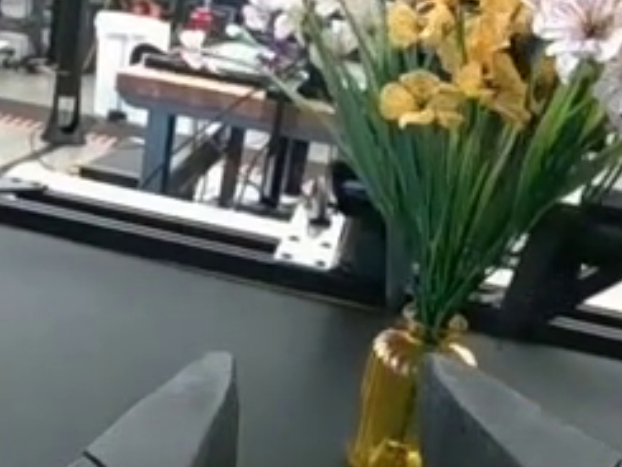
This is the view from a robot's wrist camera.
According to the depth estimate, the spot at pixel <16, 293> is 61.6 centimeters from the camera.
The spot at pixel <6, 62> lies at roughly 554.3 centimeters from the camera.
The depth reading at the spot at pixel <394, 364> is 44.6 centimeters.
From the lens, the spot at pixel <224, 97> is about 176.1 centimeters away.
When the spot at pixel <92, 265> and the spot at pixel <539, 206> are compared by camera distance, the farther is the spot at pixel <92, 265>.
